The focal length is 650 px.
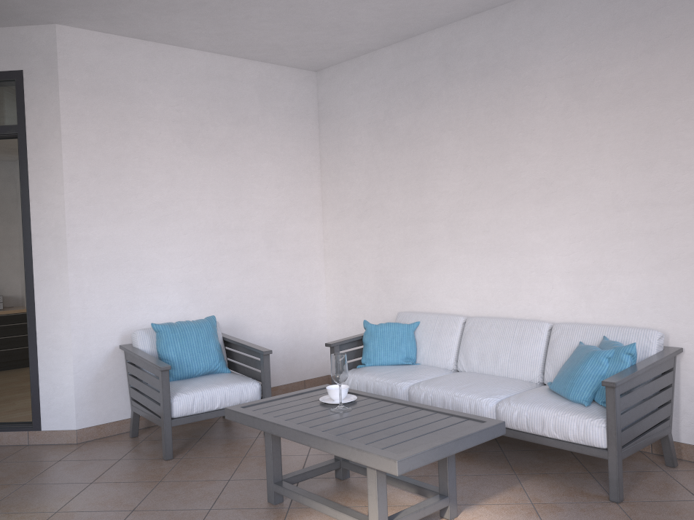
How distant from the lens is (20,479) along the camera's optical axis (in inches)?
151

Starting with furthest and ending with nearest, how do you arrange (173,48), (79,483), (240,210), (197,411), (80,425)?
(240,210), (173,48), (80,425), (197,411), (79,483)

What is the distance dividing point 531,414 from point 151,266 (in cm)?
293

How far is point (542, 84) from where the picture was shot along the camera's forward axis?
4.22 meters

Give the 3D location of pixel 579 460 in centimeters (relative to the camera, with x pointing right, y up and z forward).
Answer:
(135, -116, 375)

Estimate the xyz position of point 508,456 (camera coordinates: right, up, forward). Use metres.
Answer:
(0.96, -1.17, 3.87)

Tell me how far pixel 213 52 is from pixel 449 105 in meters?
1.96

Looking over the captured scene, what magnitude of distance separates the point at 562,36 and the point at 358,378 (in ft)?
8.60

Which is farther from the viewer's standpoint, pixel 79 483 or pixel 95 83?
pixel 95 83

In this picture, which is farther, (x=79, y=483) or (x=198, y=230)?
(x=198, y=230)

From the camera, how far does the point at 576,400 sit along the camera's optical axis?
342 centimetres

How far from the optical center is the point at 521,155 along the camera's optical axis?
14.3ft

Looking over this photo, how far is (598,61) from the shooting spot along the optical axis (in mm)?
3933

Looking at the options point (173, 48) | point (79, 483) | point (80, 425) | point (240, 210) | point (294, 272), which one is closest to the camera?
point (79, 483)

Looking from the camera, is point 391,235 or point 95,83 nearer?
point 95,83

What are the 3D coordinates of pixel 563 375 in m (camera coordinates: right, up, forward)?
(1.20, -0.64, 3.59)

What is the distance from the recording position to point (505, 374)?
4162 mm

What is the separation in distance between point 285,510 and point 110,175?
8.97ft

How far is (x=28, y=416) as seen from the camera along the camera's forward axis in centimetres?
571

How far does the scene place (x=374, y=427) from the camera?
2959mm

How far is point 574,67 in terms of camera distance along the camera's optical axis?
405 centimetres

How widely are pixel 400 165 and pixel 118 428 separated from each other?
9.59 feet

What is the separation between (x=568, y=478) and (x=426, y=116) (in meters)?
2.79
